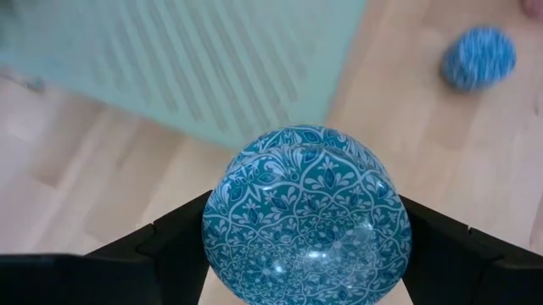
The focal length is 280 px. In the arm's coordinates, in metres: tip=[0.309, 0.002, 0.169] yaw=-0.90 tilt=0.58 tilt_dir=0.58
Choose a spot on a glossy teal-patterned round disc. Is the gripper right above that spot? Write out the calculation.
Glossy teal-patterned round disc: at (306, 215)
Where the gripper would land: (299, 202)
Error right in the picture ≈ -0.003 m
Error up in the picture ≈ -0.005 m
Picture right, in the arm's axes = (cos(yaw), sin(yaw)) = (cos(-0.90), sin(-0.90)) = (0.622, -0.783)
Picture up, in the arm's axes = (-sin(yaw), cos(yaw)) = (0.783, 0.622)
Move = error right · picture right + error up · picture up = -0.003 · (0.622, -0.783) + (-0.005) · (0.783, 0.622) = (-0.006, -0.001) m
Target = tip + move = (0.309, 0.002) + (-0.006, -0.001) = (0.303, 0.001) m
Distance to move = √((-0.006)² + (-0.001)²) = 0.006 m
Lined up (within 0.02 m)? 0.006 < 0.02, so yes
